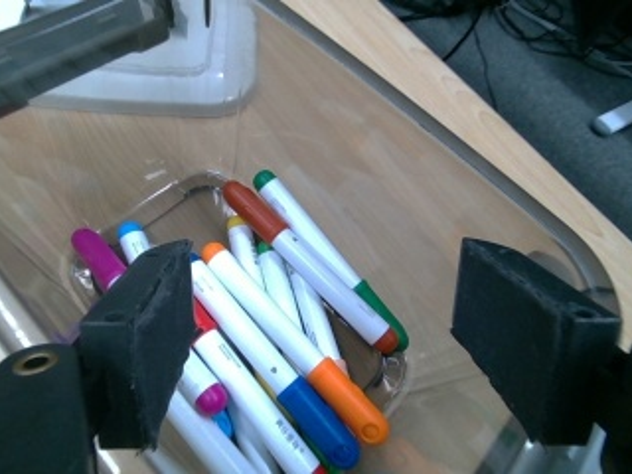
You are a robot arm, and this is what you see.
Query: camera-to-spot at (599, 101) minus camera-to-tub at (421, 168)? Answer in inches.
Result: 53.3
Query: At what distance from the camera does the markers at (285, 326) appear? Answer in inches.
Result: 8.9
Query: Check whether the distance from the camera to the spot at (599, 30) exceeds 99 in. Write 1 for yes and 0 for no.
Result: 0
Query: Depth of the spot at (109, 131) from the viewer? Answer in inches.
Result: 11.6
Query: Camera distance of the spot at (141, 182)? Answer in inches.
Result: 11.1
Query: which of the spot at (200, 295) and the spot at (64, 78) does the camera see from farther away
Result: spot at (200, 295)
Query: Please tell me the depth of the spot at (153, 281) as seen from the camera. Answer in inches.
Result: 3.1
Query: For the log: distance between the markers at (285, 326) and the spot at (141, 182)? Answer in inches.
Result: 5.6
